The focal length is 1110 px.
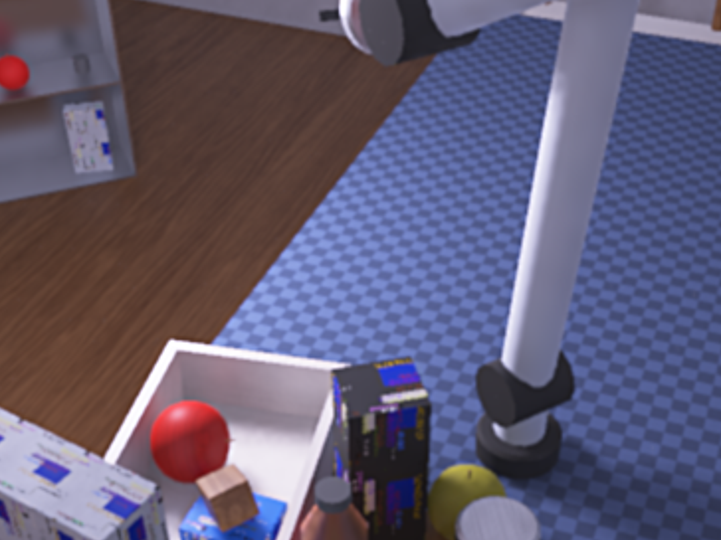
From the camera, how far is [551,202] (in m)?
0.95

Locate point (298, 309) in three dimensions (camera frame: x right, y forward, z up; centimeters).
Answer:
(-7.7, 138.2, -5.0)

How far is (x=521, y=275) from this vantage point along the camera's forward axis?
1014 millimetres

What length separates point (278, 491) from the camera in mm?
1124

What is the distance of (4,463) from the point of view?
0.75 metres

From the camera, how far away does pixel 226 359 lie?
3.917ft

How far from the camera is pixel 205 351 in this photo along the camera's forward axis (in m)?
1.20

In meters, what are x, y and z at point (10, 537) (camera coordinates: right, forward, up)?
(-0.242, 0.762, -0.185)

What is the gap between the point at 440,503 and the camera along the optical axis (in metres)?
1.04

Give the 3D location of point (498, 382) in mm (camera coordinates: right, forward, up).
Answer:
(135, 1087, -111)

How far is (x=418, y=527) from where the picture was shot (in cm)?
104.6

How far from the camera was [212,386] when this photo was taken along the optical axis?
1222mm
